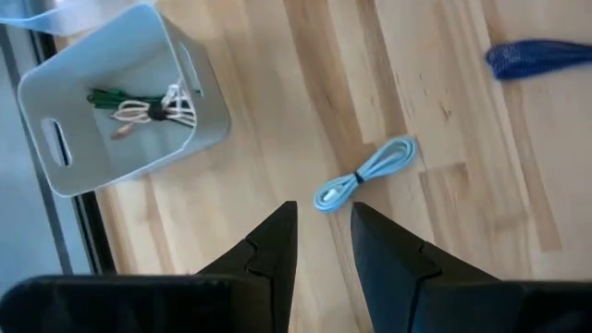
Question: Find the offset of the white bin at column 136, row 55 from the fingertip point, expressed in the gripper frame. I need it in centimeters. Number only. Use signs: + is right and up and forward.
Answer: (-19.5, 6.3, 26.5)

